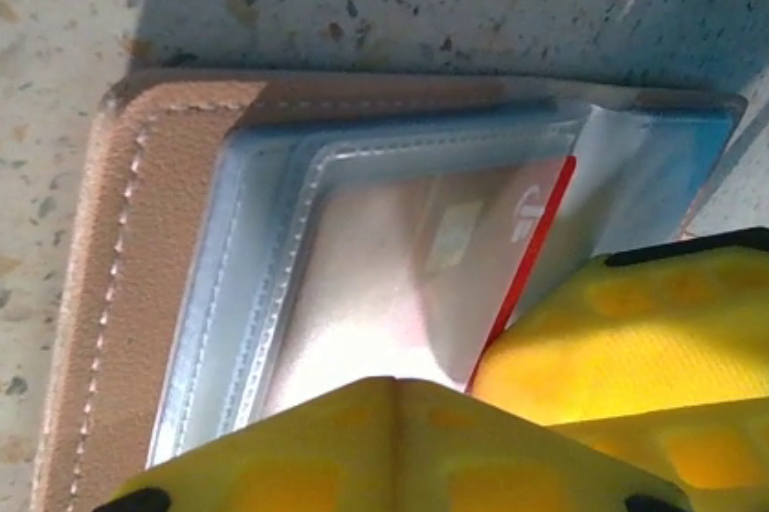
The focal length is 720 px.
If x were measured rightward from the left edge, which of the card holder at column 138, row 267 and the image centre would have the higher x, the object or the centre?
the centre
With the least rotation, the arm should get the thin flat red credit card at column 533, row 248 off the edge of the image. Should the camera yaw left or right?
left
